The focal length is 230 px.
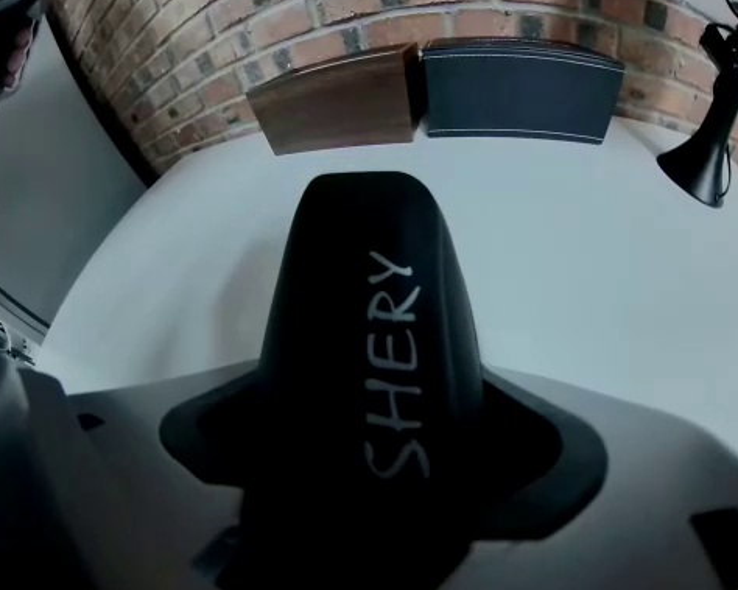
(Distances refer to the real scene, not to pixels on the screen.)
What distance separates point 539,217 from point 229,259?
10.52 inches

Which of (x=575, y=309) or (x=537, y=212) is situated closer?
(x=575, y=309)

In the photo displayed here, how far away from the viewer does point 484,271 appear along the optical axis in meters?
0.14

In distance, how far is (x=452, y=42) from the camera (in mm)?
151

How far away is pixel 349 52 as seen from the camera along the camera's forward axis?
23.1 centimetres

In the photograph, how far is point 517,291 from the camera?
12.7cm

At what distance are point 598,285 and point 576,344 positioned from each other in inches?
1.78

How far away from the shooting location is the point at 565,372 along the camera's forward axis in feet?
0.33

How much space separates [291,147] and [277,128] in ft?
0.10

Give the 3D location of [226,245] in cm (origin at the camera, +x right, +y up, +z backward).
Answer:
(-14.4, 4.5, -21.3)

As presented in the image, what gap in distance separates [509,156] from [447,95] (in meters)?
0.09

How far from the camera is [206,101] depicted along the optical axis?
335 millimetres

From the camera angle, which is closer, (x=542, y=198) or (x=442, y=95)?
(x=542, y=198)

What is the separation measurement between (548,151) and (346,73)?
227mm

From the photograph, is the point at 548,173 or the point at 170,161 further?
the point at 170,161

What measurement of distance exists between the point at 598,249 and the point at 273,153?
404 mm

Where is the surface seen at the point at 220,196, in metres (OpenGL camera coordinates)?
(-0.207, 0.127, -0.275)

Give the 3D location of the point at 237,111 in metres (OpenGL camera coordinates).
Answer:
(-0.275, 0.355, -0.349)

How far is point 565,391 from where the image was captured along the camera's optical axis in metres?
0.11

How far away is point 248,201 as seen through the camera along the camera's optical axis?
24.6 centimetres

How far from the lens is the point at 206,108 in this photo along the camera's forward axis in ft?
1.14

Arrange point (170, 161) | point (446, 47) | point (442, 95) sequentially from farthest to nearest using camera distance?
point (170, 161) > point (442, 95) > point (446, 47)

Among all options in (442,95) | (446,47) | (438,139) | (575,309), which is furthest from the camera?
(438,139)
